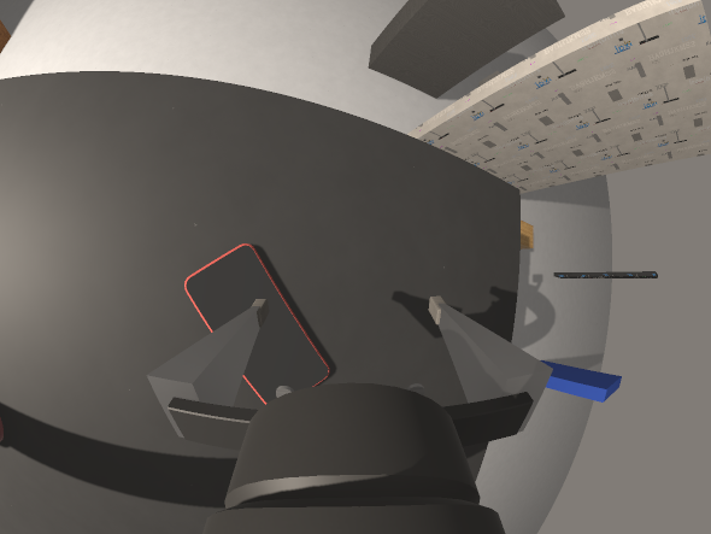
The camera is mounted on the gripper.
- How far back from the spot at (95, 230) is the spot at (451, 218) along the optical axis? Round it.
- 17 cm
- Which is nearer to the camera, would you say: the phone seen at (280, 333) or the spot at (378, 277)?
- The phone seen at (280, 333)
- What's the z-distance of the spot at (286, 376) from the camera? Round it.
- 26 cm
